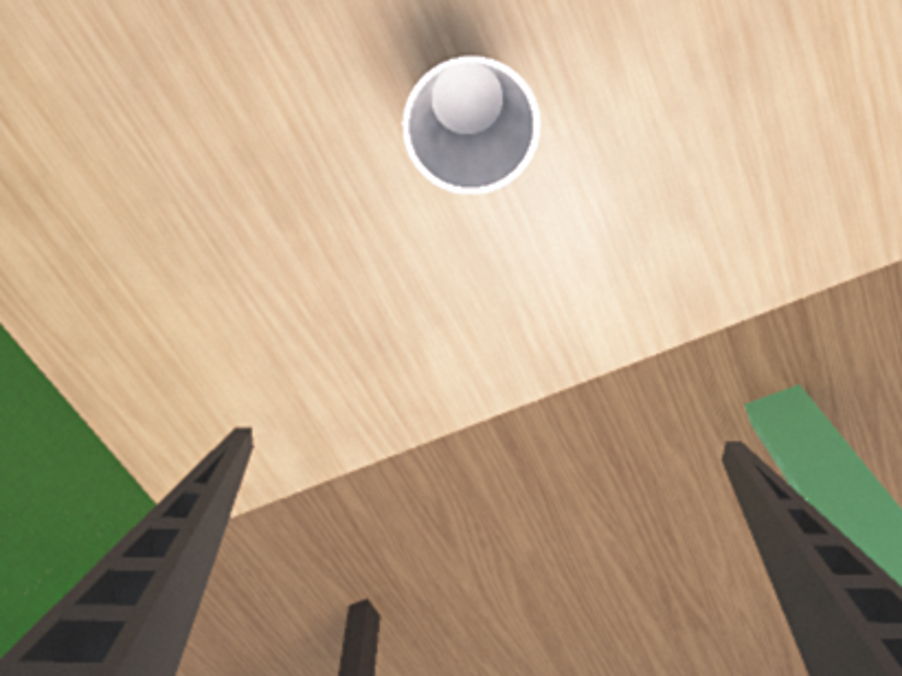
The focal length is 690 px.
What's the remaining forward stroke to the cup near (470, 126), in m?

0.394 metres

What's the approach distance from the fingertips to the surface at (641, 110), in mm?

400 millimetres

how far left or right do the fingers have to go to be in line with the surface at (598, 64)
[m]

right: 0.094 metres

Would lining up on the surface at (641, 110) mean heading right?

yes

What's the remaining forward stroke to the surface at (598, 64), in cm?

40.0 centimetres

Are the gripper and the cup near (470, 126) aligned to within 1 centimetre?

no

